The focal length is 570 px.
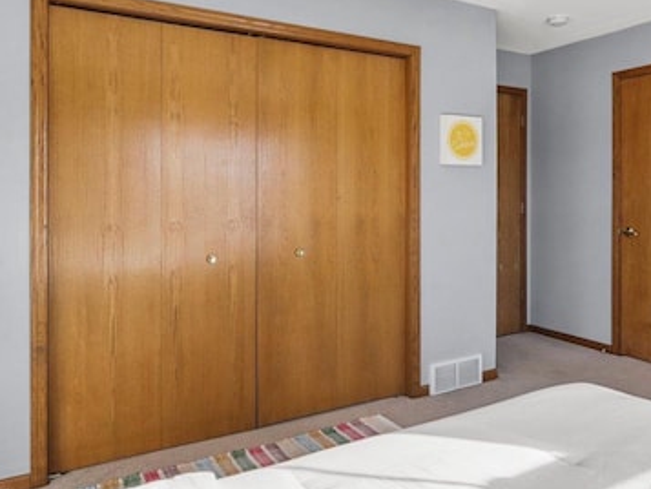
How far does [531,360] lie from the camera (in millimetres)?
4197

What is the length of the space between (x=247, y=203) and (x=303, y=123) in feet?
1.81

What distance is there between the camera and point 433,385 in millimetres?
3554

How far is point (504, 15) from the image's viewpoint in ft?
12.2

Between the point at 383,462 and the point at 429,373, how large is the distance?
2.17 m

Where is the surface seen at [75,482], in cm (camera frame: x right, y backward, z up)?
(-106, -274, -102)

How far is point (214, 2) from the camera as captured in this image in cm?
286

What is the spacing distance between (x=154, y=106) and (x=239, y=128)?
0.42 m

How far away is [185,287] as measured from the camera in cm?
299

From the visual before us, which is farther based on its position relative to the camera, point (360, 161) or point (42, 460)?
point (360, 161)

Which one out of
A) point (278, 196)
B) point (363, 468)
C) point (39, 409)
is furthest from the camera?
point (278, 196)

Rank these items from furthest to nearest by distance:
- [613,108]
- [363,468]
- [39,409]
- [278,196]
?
[613,108], [278,196], [39,409], [363,468]

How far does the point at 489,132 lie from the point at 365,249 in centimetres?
118

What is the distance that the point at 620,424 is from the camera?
5.19 ft

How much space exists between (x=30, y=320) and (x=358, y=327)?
1.64 metres

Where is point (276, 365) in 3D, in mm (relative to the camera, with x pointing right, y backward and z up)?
(-249, -3238, -654)

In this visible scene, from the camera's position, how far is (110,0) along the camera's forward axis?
8.77ft

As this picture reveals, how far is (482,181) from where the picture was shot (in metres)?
3.66

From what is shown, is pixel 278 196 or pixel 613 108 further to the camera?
pixel 613 108

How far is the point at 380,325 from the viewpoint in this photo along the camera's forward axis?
3483mm

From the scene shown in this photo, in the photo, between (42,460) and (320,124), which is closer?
(42,460)

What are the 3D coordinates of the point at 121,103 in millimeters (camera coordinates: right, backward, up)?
(-945, -2795, 676)

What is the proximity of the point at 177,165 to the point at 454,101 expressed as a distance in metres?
1.75
